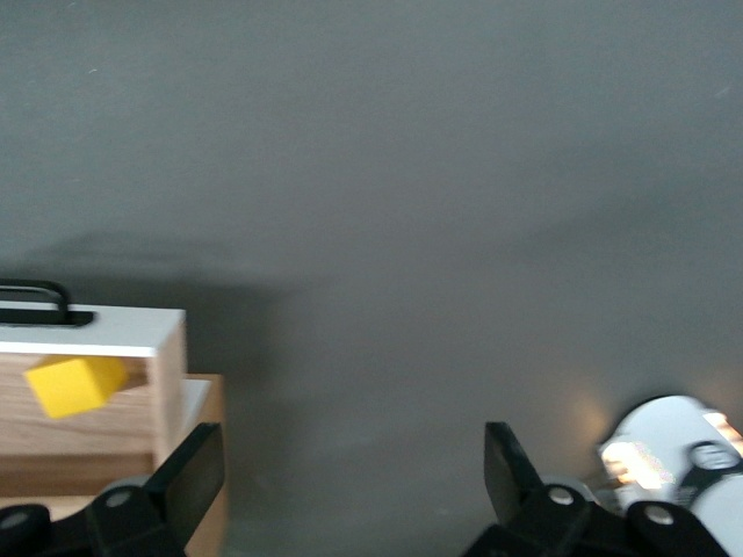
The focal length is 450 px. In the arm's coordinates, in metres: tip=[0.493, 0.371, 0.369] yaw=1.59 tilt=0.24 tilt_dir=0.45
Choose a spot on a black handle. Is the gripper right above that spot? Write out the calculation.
Black handle: at (55, 295)
Spot straight below the gripper: (327, 224)
Error right in the picture ≈ -0.230 m
Error up in the picture ≈ -0.022 m
Picture right, in the arm's axes = (cos(yaw), sin(yaw)) = (cos(1.59), sin(1.59)) = (-0.019, 1.000)
Picture up, in the arm's axes = (-sin(yaw), cos(yaw)) = (-1.000, -0.019)
Move = error right * picture right + error up * picture up = -0.230 * (-0.019, 1.000) + (-0.022) * (-1.000, -0.019) = (0.026, -0.230) m
New position = tip + move = (0.493, 0.371) + (0.026, -0.230) = (0.519, 0.141) m
Distance to move = sqrt(0.026^2 + (-0.230)^2) = 0.231 m
Lined up (within 0.02 m)? 0.231 >= 0.02, so no
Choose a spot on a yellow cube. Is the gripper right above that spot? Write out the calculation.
Yellow cube: at (71, 385)
Spot straight below the gripper: (327, 224)
Error right in the picture ≈ -0.229 m
Error up in the picture ≈ -0.102 m
Picture right, in the arm's axes = (cos(yaw), sin(yaw)) = (cos(1.59), sin(1.59)) = (-0.019, 1.000)
Picture up, in the arm's axes = (-sin(yaw), cos(yaw)) = (-1.000, -0.019)
Move = error right * picture right + error up * picture up = -0.229 * (-0.019, 1.000) + (-0.102) * (-1.000, -0.019) = (0.106, -0.227) m
New position = tip + move = (0.493, 0.371) + (0.106, -0.227) = (0.599, 0.144) m
Distance to move = sqrt(0.106^2 + (-0.227)^2) = 0.251 m
Lined up (within 0.02 m)? 0.251 >= 0.02, so no
